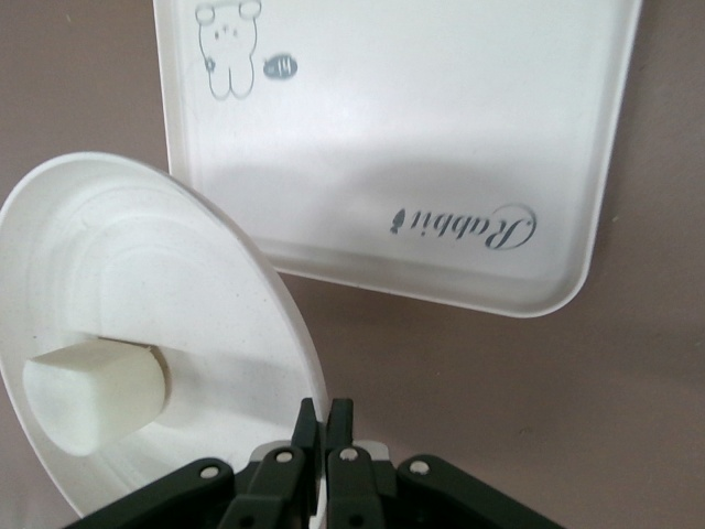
Find the distance between the spot at pixel (321, 94) and the camera. Answer in inches. Answer in JSON.
Answer:
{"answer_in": 11.0}
Judging from the image, how far is the spot at pixel (626, 308) from the spot at pixel (260, 179), in inches? Answer in JSON.
Answer:
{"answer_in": 9.9}
How far away from the viewer does the spot at pixel (626, 308) sit, in inches? Answer in JSON.
Answer:
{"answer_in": 9.1}
Depth reading at the spot at pixel (499, 247), in inches? Answer in JSON.
Answer:
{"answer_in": 9.9}
I want the one farther from the camera, the spot at pixel (281, 339) or the spot at pixel (357, 287). Answer in JSON.
Answer:
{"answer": "spot at pixel (357, 287)"}
Where along the depth axis is the spot at pixel (260, 179), counting from the camera, in inches? Answer in JSON.
Answer:
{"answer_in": 12.5}
How far is the spot at pixel (321, 94) from the spot at pixel (499, 247), in inches? Answer in JSON.
Answer:
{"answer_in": 5.9}
